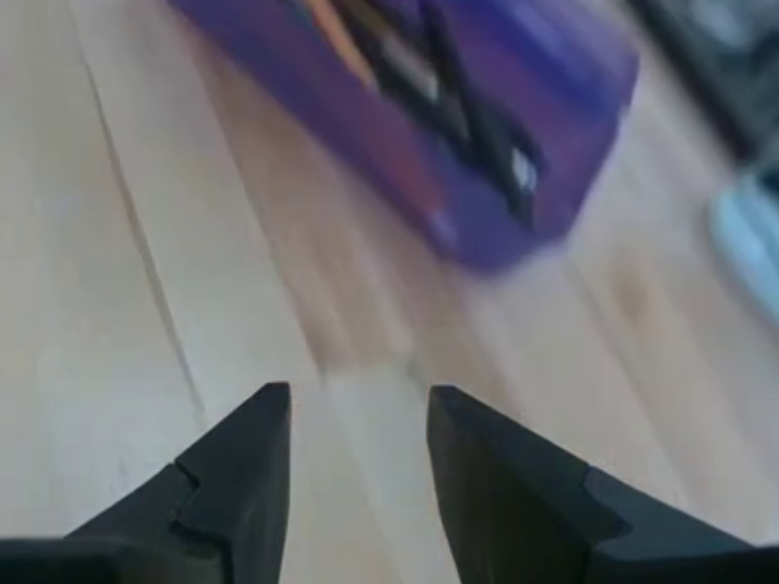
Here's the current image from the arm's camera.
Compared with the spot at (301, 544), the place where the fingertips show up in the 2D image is higher.
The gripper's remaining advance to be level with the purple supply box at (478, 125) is 9 inches.
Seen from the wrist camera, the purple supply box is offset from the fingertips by 3 inches to the right.
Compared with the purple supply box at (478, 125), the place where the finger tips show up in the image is lower.
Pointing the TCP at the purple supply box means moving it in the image up.
